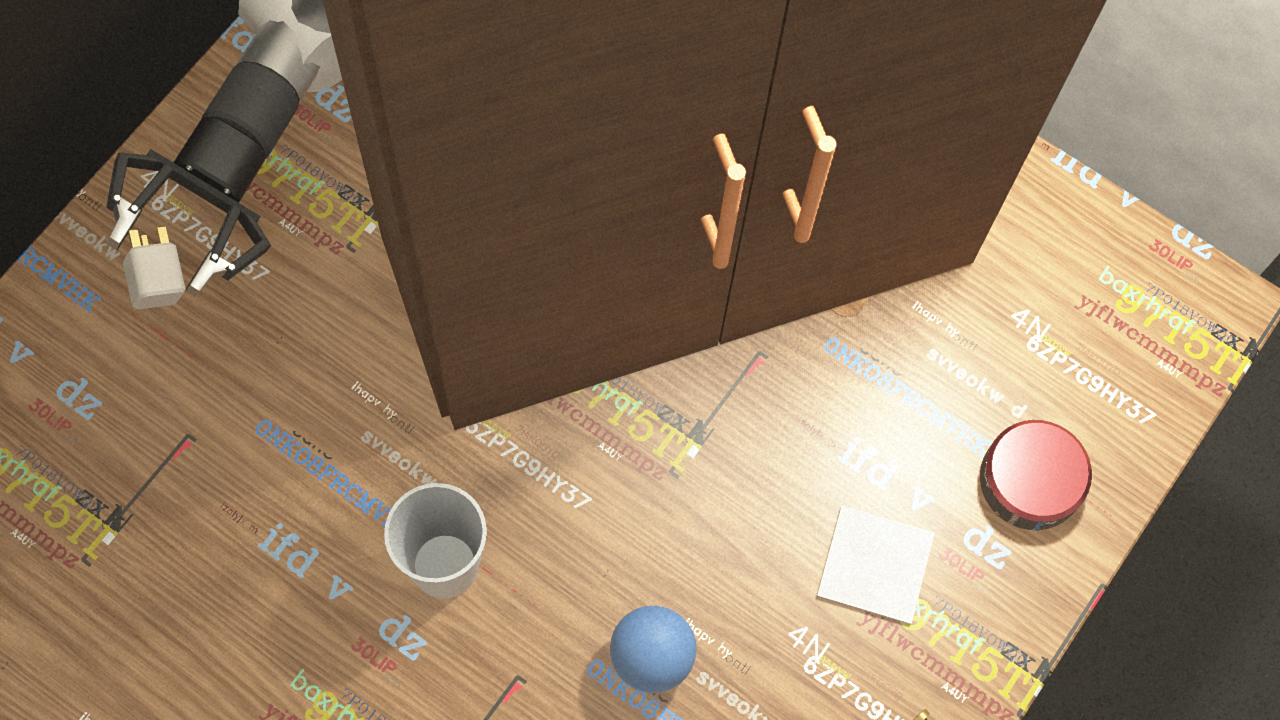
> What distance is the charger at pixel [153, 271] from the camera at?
About 1.46 m.
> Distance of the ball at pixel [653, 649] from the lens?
About 1.43 m.
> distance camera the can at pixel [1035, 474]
About 1.52 m.
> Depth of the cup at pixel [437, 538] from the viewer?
About 1.52 m.
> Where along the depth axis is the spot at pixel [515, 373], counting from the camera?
About 1.47 m.
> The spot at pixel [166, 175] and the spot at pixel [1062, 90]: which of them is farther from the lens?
The spot at pixel [1062, 90].
